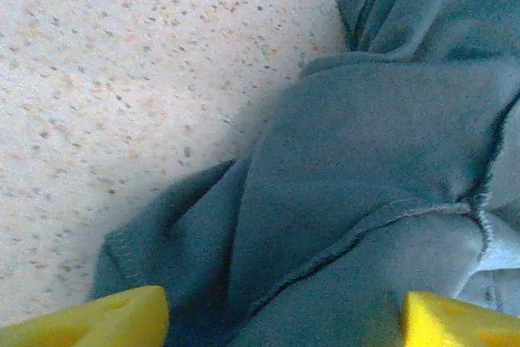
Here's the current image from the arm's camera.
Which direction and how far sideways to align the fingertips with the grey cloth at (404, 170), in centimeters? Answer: Right 4.2 cm
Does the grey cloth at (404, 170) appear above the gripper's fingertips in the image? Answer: Yes
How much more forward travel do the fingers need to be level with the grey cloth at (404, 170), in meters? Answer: Approximately 0.044 m
